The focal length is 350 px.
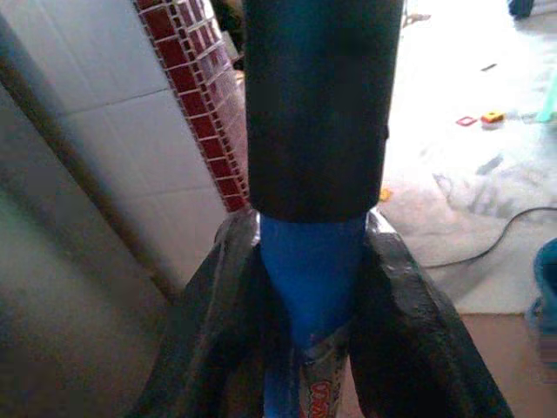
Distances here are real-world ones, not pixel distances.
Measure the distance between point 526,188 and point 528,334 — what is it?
52.6cm

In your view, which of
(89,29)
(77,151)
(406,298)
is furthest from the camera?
(77,151)

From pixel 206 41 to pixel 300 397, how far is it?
0.71 meters

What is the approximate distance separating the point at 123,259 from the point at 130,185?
18.1 centimetres

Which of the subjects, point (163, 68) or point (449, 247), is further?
point (449, 247)

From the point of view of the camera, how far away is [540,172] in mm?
1179

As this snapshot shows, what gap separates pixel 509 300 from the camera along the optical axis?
88.5cm

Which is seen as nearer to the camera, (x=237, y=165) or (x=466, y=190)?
(x=237, y=165)

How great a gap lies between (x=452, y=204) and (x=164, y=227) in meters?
0.92

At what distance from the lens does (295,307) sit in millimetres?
68

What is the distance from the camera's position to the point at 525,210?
3.532 feet

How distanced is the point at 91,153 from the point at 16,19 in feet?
0.93

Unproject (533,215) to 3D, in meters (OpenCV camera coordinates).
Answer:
(0.756, 0.034, 1.052)

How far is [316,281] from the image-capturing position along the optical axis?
2.56 inches

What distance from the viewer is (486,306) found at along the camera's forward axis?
88.7cm

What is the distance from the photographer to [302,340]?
0.07 metres

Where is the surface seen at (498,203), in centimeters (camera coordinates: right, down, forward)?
(70.0, -0.3, 113.1)

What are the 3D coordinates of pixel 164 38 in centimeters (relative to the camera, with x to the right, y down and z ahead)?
(-19.9, -28.5, 60.9)

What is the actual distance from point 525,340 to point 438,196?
544 mm

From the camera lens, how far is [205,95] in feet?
2.16

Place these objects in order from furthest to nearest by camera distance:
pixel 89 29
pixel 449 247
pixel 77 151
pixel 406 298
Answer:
pixel 449 247 > pixel 77 151 > pixel 89 29 > pixel 406 298

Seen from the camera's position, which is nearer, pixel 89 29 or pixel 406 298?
pixel 406 298

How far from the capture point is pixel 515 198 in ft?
3.70
